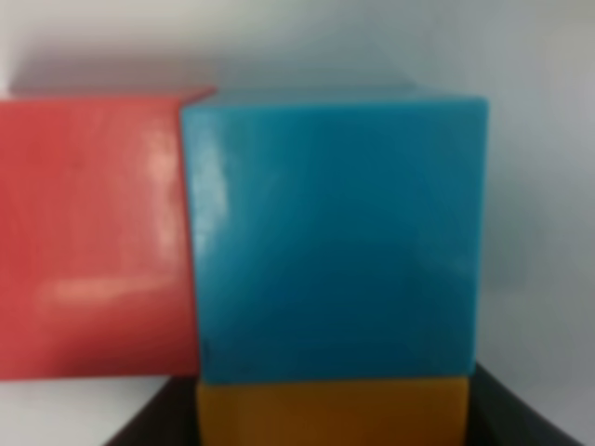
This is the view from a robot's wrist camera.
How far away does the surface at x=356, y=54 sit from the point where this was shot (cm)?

~11.1 centimetres

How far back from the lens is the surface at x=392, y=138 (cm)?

~7.7 centimetres

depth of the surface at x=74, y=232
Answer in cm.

~8.4 centimetres

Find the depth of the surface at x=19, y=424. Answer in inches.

~3.4 inches

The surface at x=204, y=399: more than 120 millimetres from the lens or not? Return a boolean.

false

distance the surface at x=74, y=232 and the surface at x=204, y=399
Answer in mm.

~32 millimetres

